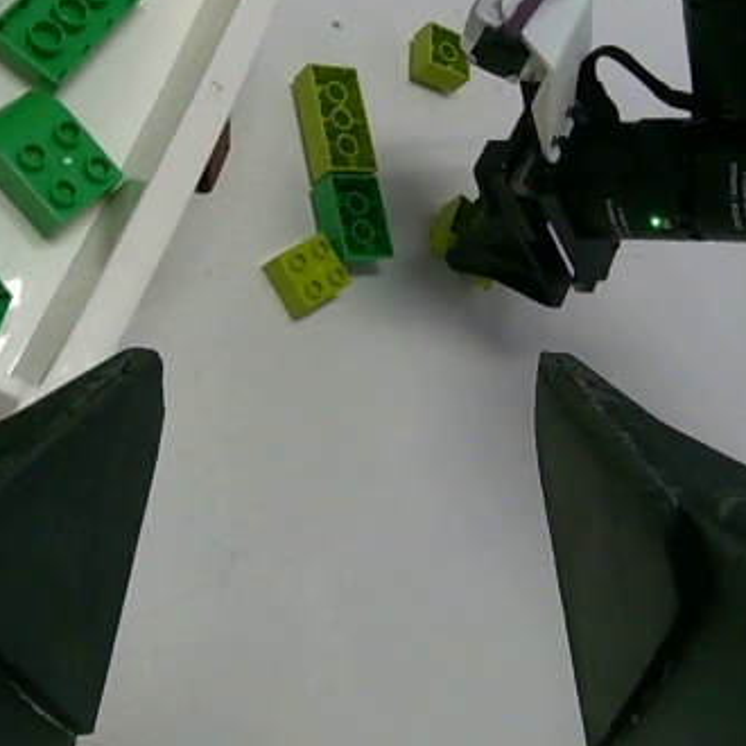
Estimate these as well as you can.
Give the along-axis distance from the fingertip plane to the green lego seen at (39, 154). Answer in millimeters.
142 millimeters from the fingertips.
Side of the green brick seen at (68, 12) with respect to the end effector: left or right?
Confirmed: left.
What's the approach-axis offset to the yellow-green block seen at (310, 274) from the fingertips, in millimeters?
204 millimeters forward.
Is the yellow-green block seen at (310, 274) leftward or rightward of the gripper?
My answer: left.
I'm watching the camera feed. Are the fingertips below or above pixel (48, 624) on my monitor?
In the picture, the fingertips are above pixel (48, 624).
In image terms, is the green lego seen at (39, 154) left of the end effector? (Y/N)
Y
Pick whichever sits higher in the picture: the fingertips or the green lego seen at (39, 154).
The green lego seen at (39, 154) is higher in the picture.
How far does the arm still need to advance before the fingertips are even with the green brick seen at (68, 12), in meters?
About 0.211 meters.
